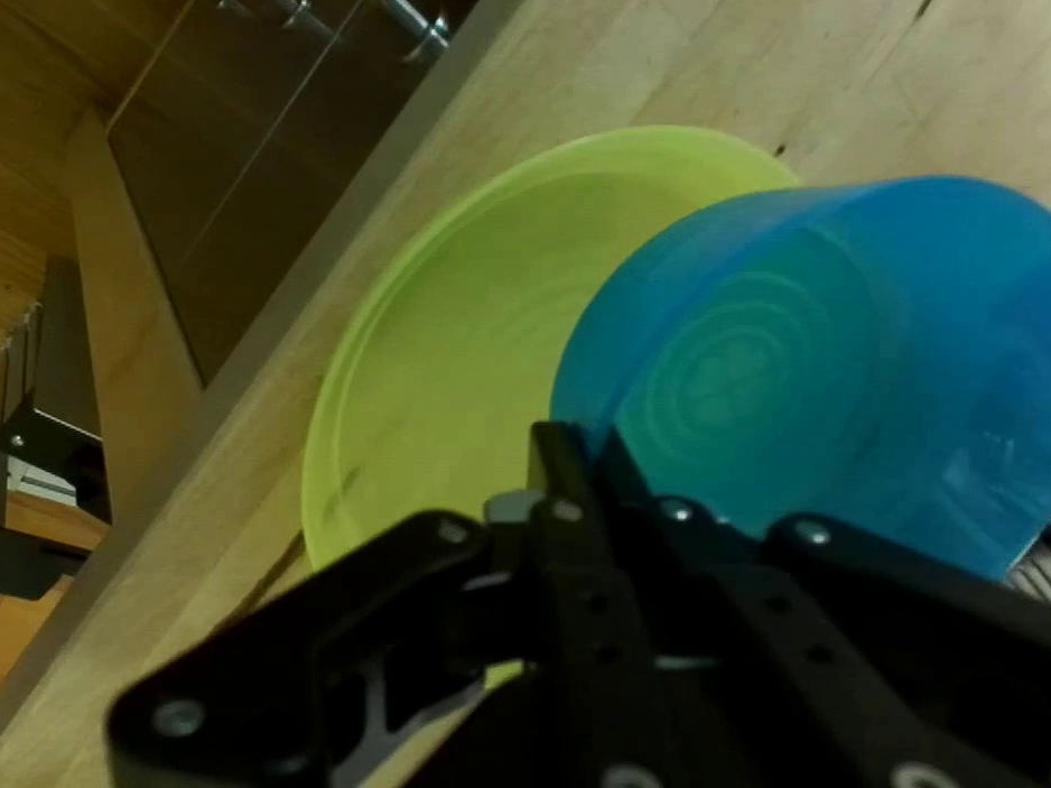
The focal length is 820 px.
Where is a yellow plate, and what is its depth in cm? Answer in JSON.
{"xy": [429, 396], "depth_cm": 23.7}
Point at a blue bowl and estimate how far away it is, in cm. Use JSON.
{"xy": [862, 363], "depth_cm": 20.1}
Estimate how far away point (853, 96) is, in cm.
25.1
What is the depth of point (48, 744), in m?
0.237
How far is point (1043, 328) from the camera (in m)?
0.168
